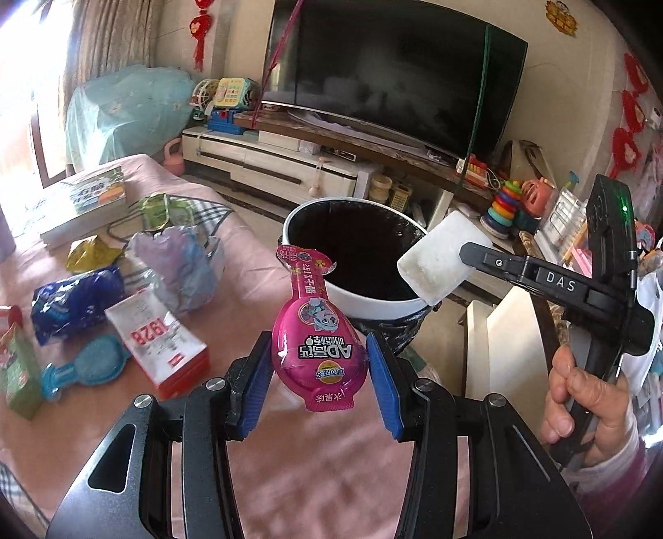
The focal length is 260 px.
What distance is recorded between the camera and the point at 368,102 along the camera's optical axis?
97.7 cm

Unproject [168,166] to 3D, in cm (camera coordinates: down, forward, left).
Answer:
(-68.4, 134.3, 96.6)

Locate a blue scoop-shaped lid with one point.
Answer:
(89, 366)

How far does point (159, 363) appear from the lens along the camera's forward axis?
0.137m

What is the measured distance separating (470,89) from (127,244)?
1.224 m

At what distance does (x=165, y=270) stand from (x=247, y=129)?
1339 millimetres

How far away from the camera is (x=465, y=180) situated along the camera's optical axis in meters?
0.859

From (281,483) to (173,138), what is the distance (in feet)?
5.785

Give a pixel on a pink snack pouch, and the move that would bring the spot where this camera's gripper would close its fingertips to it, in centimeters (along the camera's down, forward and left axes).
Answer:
(318, 348), offset (-0.3, -2.6, 0.0)

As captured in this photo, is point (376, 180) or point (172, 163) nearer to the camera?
point (376, 180)

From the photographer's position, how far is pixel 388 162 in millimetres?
929

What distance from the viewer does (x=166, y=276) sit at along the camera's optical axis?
0.177 metres

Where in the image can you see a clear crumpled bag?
(182, 265)

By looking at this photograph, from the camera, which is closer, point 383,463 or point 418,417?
point 418,417

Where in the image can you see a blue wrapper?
[76, 302]

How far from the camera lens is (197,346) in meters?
0.158

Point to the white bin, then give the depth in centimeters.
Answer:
[373, 309], 22.8 centimeters

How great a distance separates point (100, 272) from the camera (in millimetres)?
168

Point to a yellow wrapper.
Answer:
[89,253]

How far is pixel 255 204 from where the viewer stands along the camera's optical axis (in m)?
1.291

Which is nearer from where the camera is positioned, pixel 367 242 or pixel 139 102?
pixel 367 242

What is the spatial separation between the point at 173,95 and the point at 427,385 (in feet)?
5.968

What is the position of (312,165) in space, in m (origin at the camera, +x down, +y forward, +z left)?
(-0.472, 1.057, 0.027)
